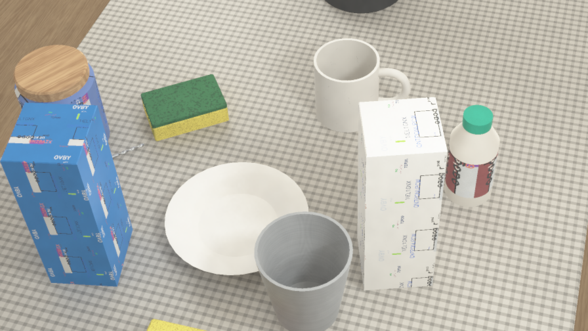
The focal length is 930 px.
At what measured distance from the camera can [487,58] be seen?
1.168 meters

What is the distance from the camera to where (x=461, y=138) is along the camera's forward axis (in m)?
0.951

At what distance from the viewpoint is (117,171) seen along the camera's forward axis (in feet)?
3.504

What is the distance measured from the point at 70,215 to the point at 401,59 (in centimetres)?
49.3

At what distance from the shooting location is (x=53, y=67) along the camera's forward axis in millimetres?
1018

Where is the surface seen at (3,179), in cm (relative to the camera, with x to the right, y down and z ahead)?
(-33.5, 1.6, 106.7)

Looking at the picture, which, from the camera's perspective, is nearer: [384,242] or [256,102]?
[384,242]

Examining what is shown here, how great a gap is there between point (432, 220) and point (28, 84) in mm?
461

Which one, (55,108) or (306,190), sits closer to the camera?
(55,108)

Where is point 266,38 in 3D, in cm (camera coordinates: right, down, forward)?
(-3.6, -16.6, 121.3)

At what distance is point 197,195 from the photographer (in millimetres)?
1022

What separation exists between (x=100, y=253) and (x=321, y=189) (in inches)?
10.23

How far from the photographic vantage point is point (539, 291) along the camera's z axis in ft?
3.058

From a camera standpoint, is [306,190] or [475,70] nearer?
[306,190]

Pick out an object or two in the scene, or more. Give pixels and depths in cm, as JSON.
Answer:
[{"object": "bottle", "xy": [472, 158], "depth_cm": 95.1}, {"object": "plate", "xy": [228, 215], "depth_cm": 101.1}, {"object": "cup", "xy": [304, 264], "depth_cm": 93.3}, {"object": "sponge", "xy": [184, 107], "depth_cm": 109.2}]

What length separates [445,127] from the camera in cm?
109.1

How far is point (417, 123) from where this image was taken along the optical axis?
2.674 ft

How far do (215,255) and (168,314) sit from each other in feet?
0.263
